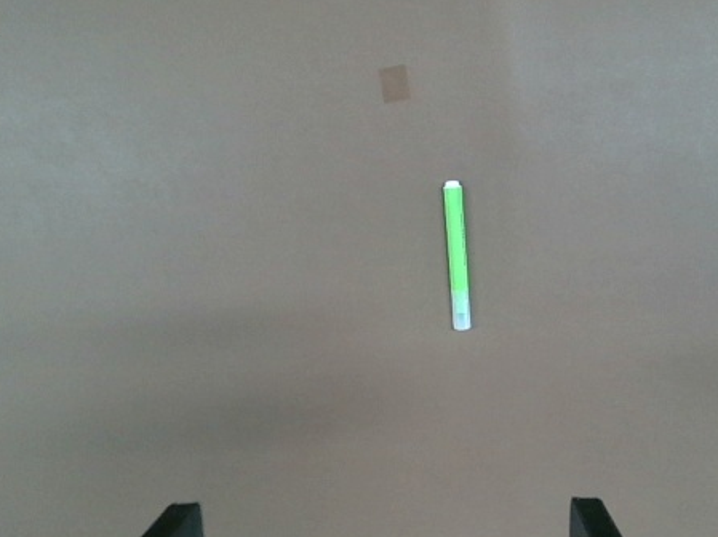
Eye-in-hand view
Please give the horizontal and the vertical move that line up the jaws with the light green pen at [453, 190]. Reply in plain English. 1.2 inches to the right and 4.1 inches up.
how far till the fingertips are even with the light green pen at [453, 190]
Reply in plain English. 15.3 inches from the fingertips.
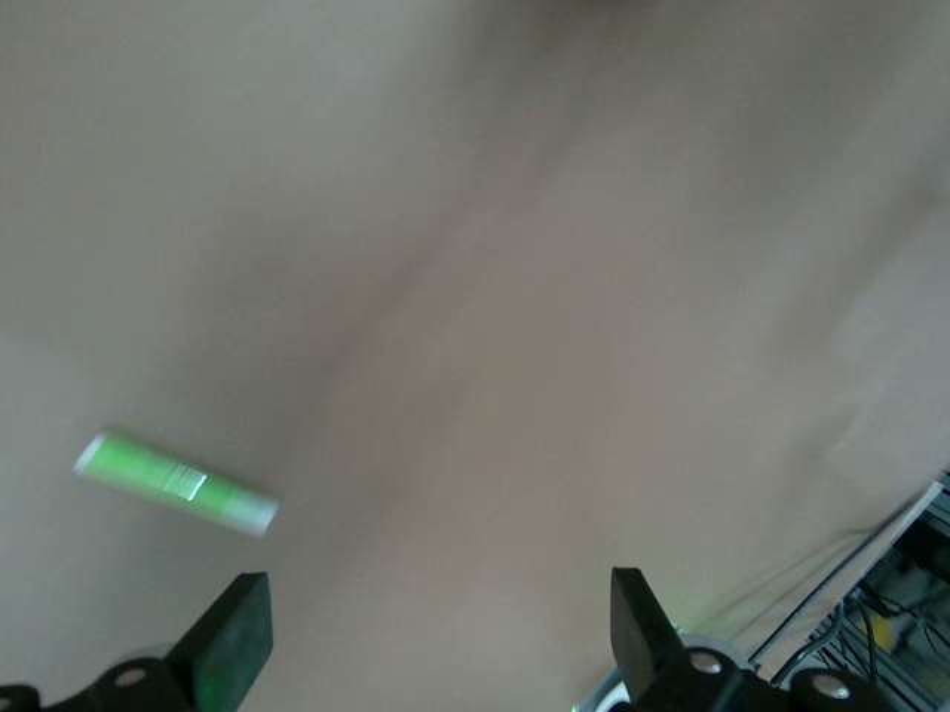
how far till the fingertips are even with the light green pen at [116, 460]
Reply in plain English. 8.8 inches from the fingertips.
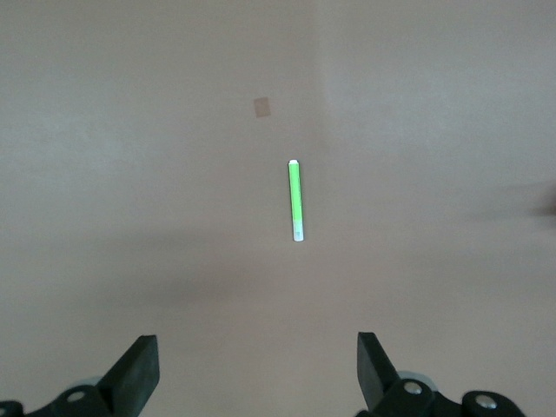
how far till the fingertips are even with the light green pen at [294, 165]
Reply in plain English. 15.3 inches from the fingertips.
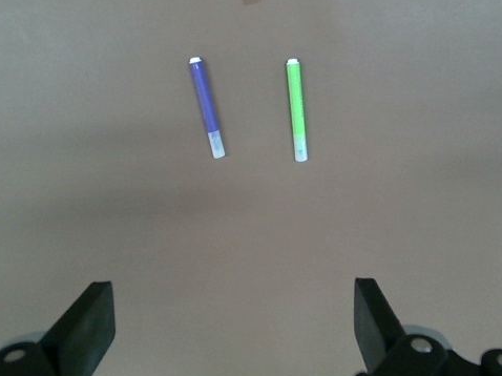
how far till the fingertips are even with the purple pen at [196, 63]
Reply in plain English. 14.2 inches from the fingertips.
